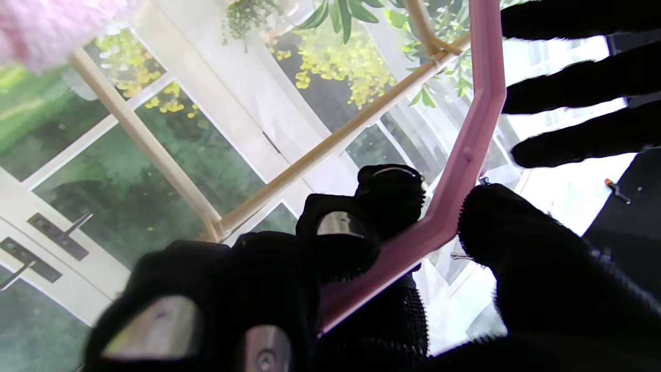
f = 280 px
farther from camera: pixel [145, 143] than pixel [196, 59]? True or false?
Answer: False.
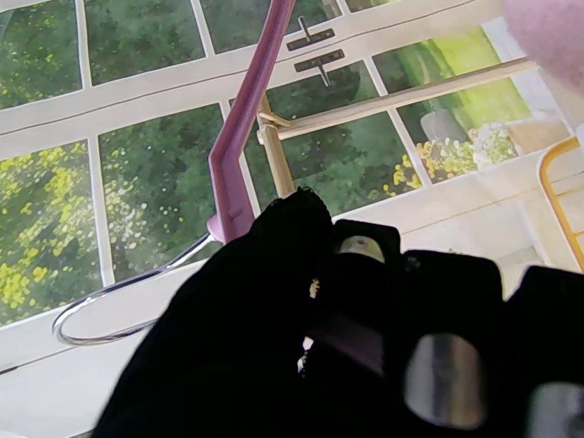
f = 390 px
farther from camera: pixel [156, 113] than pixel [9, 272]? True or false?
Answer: True.
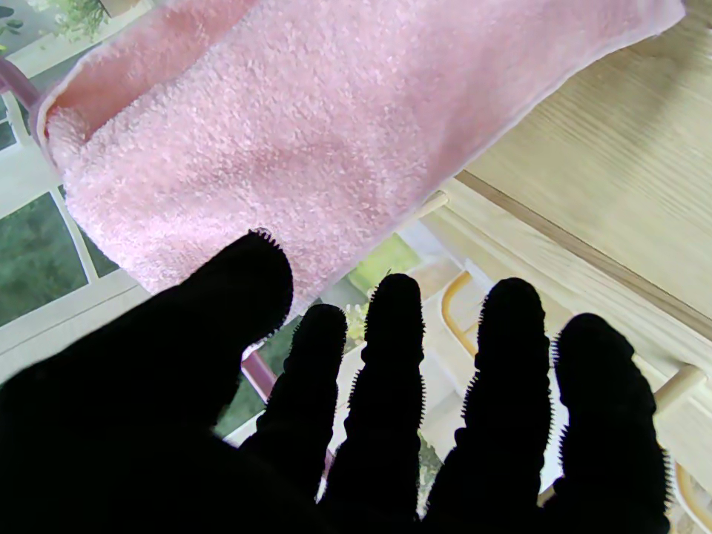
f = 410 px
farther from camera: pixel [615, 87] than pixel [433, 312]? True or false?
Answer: False.
